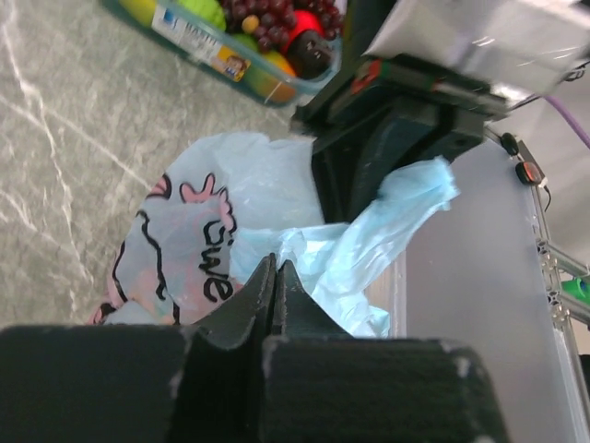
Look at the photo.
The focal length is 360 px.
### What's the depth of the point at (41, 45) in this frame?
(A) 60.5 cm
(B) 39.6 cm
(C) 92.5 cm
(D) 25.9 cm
(B)

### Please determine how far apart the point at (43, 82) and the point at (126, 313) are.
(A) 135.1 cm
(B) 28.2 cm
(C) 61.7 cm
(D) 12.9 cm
(B)

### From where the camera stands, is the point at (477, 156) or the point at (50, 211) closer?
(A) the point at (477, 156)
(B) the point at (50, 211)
(B)

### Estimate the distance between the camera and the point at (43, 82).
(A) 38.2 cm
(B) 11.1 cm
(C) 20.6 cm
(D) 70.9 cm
(A)

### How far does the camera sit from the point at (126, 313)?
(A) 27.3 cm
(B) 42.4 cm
(A)

